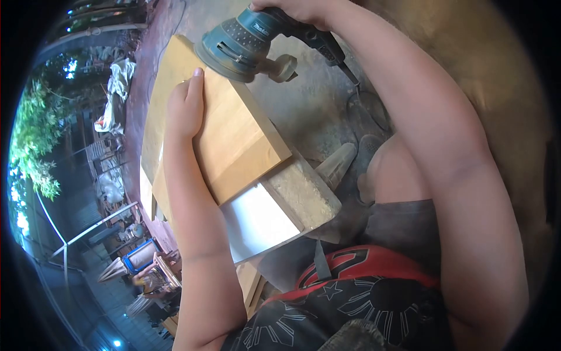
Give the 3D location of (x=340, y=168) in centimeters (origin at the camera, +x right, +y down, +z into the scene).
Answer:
(14.1, -3.3, 42.5)

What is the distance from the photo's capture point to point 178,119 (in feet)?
0.754

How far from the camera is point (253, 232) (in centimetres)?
35.4

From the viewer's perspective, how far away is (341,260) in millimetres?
302

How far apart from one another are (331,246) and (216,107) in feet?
1.689

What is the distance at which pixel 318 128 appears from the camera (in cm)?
73.0

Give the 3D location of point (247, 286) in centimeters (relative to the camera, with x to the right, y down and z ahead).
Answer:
(-17.6, 51.6, 77.0)

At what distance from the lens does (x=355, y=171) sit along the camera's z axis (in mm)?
719

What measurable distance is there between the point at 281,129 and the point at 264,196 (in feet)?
1.861

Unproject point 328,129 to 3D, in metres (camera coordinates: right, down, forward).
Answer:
(0.190, -0.222, 0.713)

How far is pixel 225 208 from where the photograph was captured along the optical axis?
0.367 metres

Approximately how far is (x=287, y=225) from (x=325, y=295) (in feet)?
0.441

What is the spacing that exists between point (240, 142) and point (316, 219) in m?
0.171

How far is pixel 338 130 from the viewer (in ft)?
2.272

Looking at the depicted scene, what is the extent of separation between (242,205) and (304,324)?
0.241 m

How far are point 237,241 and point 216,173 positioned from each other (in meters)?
0.180

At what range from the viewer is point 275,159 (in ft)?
0.745

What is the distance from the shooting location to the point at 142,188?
2.903 ft
